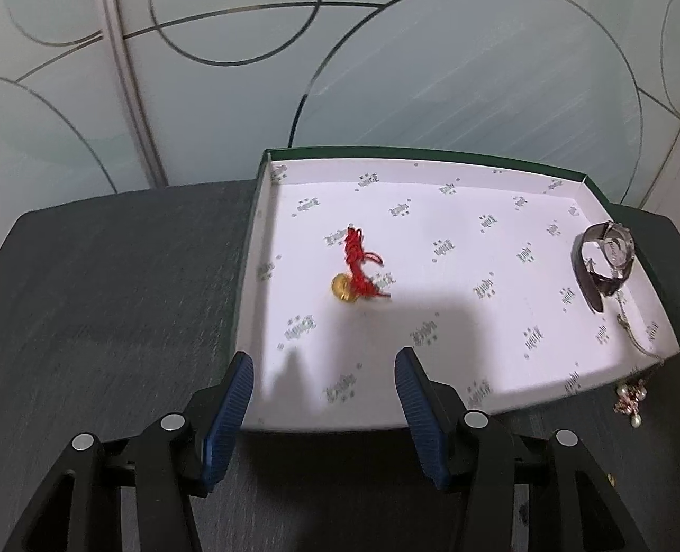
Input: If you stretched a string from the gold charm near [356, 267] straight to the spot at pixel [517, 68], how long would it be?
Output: 0.261 m
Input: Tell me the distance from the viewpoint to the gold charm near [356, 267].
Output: 0.200 m
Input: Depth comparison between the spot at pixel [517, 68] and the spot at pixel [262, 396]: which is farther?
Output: the spot at pixel [517, 68]
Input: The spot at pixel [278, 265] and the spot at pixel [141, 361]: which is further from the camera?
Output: the spot at pixel [278, 265]
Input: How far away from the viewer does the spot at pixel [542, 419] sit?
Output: 0.150 m
